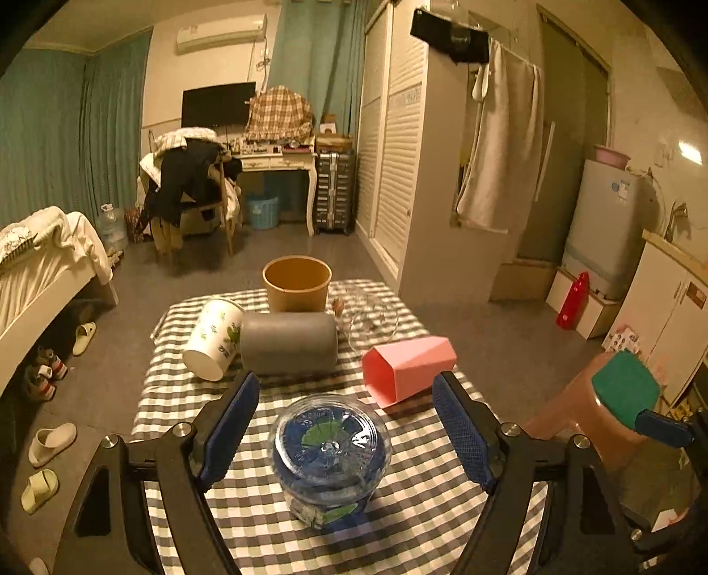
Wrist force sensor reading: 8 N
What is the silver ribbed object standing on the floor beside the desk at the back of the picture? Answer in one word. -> Suitcase
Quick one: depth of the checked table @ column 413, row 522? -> 162 mm
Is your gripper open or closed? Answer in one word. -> Open
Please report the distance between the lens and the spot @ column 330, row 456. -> 125 mm
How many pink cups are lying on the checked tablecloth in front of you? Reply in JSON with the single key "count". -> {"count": 1}
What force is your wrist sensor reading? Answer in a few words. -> 8 N
